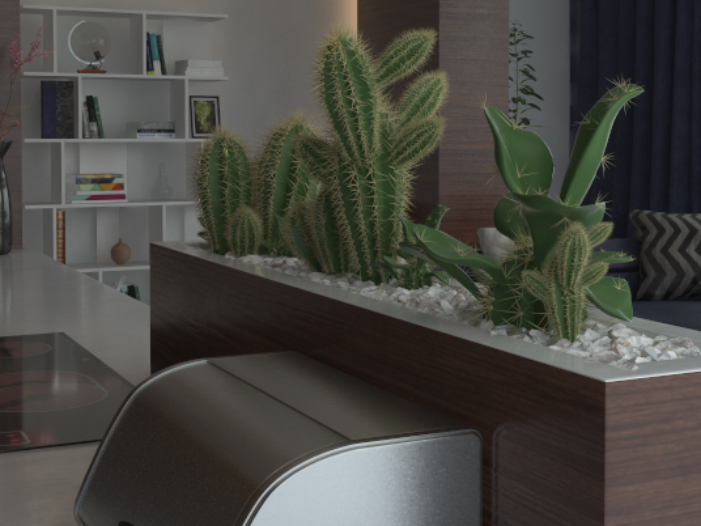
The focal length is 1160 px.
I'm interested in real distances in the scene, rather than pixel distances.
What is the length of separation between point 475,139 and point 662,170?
4.59 feet

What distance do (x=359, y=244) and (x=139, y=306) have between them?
132 centimetres

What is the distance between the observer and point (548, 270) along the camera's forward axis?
84 centimetres

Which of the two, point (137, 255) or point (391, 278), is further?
point (137, 255)

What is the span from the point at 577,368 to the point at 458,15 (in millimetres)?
5740

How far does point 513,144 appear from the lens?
926mm

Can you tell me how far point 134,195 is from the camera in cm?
680

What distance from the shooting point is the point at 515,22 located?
7.66 metres

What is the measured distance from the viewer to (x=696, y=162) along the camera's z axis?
680cm

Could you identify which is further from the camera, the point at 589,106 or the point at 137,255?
the point at 589,106

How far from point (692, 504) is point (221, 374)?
44cm

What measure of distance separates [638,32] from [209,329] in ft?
20.5

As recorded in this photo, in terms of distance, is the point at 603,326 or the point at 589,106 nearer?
the point at 603,326

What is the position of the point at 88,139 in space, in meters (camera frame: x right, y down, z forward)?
(-1.44, -0.68, 6.35)

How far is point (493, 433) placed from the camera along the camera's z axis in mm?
826

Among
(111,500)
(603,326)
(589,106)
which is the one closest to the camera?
(603,326)

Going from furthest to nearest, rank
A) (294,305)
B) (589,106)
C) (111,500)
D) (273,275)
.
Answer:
(589,106) → (273,275) → (294,305) → (111,500)

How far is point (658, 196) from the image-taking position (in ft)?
23.3

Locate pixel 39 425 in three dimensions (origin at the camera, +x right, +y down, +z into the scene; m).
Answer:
(-0.37, 0.20, 1.42)

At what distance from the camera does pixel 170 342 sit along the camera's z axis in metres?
1.56

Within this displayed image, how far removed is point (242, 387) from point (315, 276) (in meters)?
0.26

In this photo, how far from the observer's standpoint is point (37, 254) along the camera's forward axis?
3491mm

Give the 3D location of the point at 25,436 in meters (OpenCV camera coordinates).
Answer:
(-0.38, 0.20, 1.37)
